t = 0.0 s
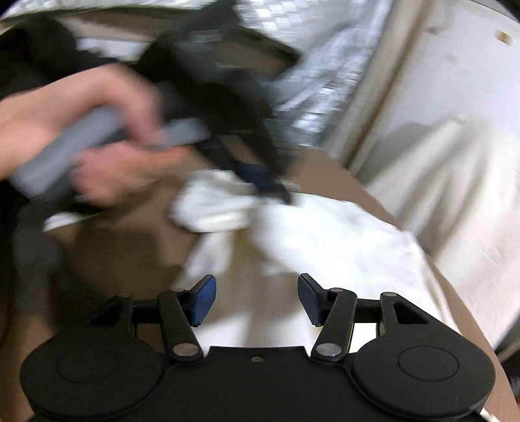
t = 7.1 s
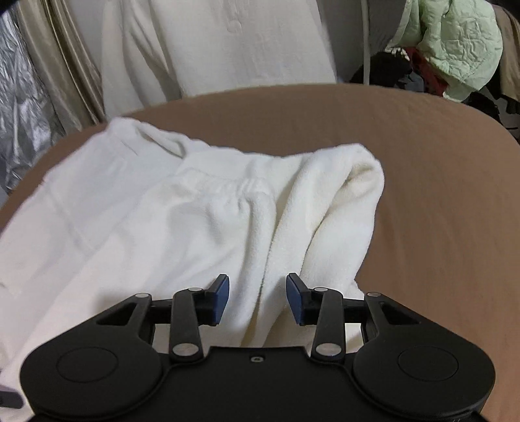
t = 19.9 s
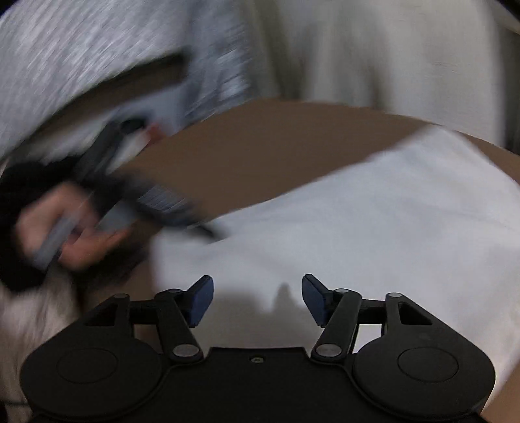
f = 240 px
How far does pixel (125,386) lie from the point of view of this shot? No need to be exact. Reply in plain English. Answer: Estimated at 38 mm.
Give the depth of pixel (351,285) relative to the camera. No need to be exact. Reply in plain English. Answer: 198 mm, roughly.
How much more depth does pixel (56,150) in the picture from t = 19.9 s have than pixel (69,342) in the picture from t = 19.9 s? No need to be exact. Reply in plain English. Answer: Estimated 851 mm.
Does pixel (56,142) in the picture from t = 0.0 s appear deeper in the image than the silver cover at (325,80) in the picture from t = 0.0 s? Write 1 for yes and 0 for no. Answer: 0
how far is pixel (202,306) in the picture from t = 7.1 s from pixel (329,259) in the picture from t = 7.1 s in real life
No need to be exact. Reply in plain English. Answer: It comes to 87 mm.
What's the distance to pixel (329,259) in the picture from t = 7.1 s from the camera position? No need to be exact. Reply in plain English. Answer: Approximately 146 mm.
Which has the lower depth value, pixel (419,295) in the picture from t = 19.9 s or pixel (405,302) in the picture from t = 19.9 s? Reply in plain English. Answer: Pixel (405,302) in the picture from t = 19.9 s is in front.
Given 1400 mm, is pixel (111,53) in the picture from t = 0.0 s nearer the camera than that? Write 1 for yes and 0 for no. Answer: 1
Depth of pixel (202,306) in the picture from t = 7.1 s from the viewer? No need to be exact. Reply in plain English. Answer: I'd estimate 91 mm.
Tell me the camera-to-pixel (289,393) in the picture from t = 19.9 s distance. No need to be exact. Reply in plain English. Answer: Around 42 mm.
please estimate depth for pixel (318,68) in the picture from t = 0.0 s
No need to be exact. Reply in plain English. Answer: 1066 mm, roughly.
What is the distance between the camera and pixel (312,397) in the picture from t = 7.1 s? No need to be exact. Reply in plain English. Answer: It's about 40 mm away.
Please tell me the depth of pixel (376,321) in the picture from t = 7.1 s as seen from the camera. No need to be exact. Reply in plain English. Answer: About 67 mm.
